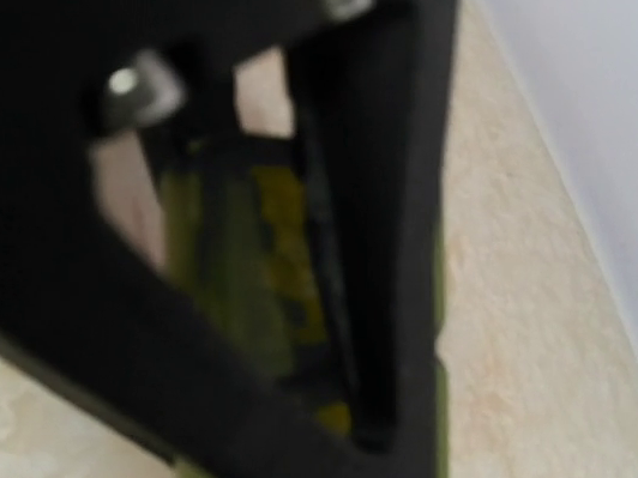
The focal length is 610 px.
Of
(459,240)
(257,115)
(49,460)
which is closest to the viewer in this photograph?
(49,460)

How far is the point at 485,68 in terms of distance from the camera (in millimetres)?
525

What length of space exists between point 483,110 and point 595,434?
10.40 inches

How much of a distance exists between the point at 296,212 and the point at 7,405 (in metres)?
0.163

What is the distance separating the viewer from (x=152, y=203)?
255 millimetres

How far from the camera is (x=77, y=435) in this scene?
0.643ft

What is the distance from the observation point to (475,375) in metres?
0.338

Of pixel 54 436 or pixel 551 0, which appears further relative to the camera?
pixel 551 0

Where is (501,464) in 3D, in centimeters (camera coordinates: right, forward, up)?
(10.2, 32.0, -12.5)

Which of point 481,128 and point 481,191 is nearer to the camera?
point 481,191

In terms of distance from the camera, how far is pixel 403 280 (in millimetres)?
65

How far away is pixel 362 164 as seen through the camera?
6.4 cm

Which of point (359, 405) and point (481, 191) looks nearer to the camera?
point (359, 405)

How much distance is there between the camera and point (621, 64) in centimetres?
50.6

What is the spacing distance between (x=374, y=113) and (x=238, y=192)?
17mm

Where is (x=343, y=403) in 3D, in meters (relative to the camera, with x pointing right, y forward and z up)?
(0.003, 0.074, -0.020)

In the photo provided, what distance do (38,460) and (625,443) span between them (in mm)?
401

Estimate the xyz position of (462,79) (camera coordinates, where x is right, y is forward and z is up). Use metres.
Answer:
(0.117, 0.486, 0.131)

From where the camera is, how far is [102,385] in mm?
37

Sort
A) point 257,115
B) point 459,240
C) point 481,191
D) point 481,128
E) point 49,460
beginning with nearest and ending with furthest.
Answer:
point 49,460 < point 257,115 < point 459,240 < point 481,191 < point 481,128

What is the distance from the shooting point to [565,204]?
50.9 cm

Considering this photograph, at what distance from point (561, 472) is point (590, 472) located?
3.6 cm
